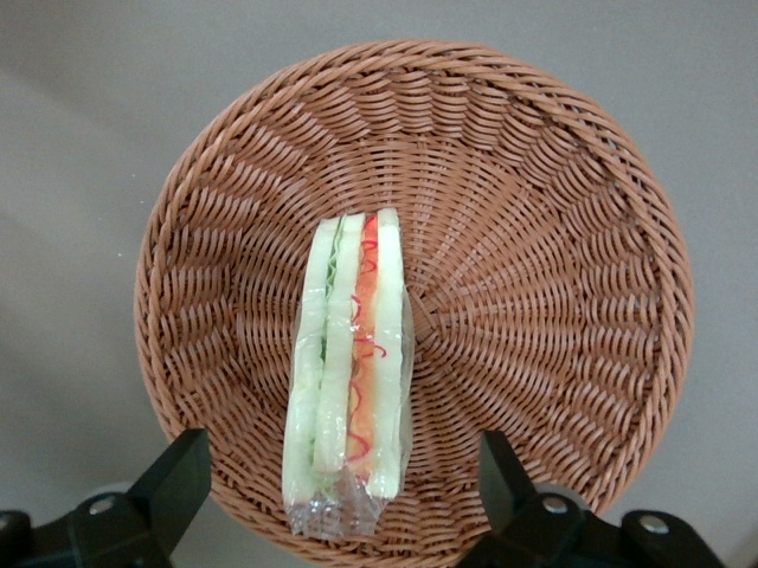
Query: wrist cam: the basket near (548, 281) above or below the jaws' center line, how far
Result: Offset is 3.9 cm up.
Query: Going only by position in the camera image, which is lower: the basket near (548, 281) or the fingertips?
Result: The fingertips are lower in the camera image.
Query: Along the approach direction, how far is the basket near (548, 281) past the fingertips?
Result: Approx. 11.4 cm.
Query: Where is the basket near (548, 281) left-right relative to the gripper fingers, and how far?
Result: Best guess: 11.1 cm to the right.
